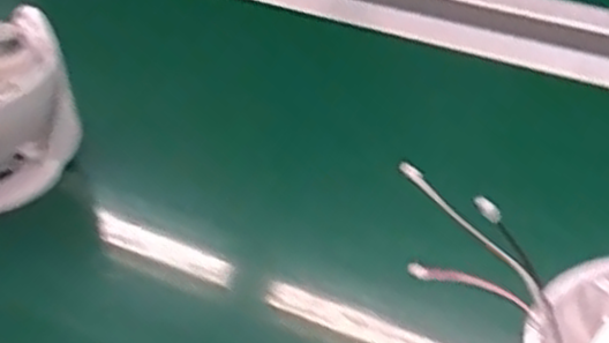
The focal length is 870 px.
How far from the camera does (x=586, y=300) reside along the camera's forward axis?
1.264 ft

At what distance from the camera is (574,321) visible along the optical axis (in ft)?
1.22

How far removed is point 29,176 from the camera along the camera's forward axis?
22.79 inches

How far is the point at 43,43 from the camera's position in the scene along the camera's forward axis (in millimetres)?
552

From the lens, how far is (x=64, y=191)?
711 millimetres

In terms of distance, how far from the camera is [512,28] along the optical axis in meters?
0.73

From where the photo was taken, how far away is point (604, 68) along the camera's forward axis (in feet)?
2.19
